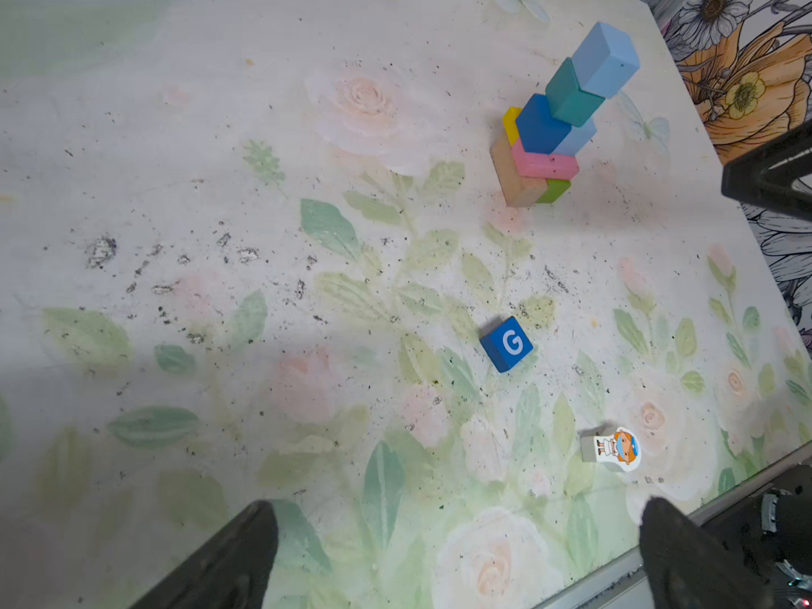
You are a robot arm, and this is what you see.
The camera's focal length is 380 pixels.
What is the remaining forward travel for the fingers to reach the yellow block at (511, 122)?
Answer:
30.5 cm.
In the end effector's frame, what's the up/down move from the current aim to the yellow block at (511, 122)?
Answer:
7.7 cm up.
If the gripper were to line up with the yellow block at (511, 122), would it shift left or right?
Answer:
Right.
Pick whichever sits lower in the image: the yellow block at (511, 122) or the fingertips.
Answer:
The fingertips.
